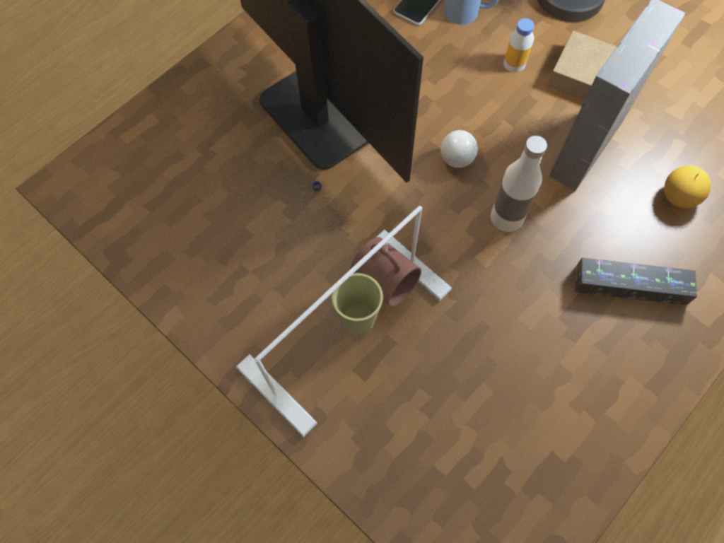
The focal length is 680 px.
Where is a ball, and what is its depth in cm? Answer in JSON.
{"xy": [459, 148], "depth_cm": 121.0}
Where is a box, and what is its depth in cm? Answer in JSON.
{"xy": [635, 281], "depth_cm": 113.0}
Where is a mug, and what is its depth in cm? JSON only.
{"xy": [389, 271], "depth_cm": 104.1}
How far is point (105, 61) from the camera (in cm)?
251.1
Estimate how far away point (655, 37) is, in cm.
102.7
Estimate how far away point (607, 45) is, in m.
1.320
